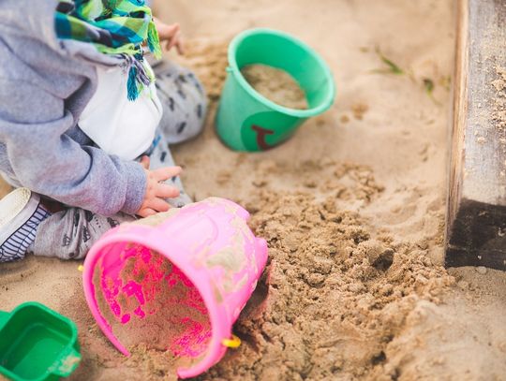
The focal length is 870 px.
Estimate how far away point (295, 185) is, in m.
1.270
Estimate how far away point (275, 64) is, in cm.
135.6
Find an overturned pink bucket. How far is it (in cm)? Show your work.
Location: (175, 282)
Edge pixels: (96, 321), (261, 239)
Span in pixels = sqrt((261 - 96)^2 + (321 - 239)^2) = 184 px
True span ≈ 21.9 cm
Depth = focal length * true span / span in pixels = 870 * 21.9 / 184 = 103.5 cm
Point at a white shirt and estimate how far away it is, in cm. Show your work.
Location: (121, 115)
Edge pixels: (103, 67), (135, 157)
Span in pixels = sqrt((135 - 103)^2 + (157 - 67)^2) = 96 px
True span ≈ 12.1 cm
Depth = focal length * true span / span in pixels = 870 * 12.1 / 96 = 109.7 cm
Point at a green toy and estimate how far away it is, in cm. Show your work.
Location: (260, 110)
Edge pixels: (230, 147), (302, 42)
Span in pixels = sqrt((302 - 230)^2 + (147 - 42)^2) = 127 px
True span ≈ 19.0 cm
Depth = focal length * true span / span in pixels = 870 * 19.0 / 127 = 130.2 cm
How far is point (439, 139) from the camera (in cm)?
130.4
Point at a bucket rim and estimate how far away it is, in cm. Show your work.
Location: (264, 98)
Edge pixels: (230, 42), (332, 104)
Span in pixels = sqrt((332 - 230)^2 + (104 - 42)^2) = 119 px
True span ≈ 16.8 cm
Depth = focal length * true span / span in pixels = 870 * 16.8 / 119 = 122.8 cm
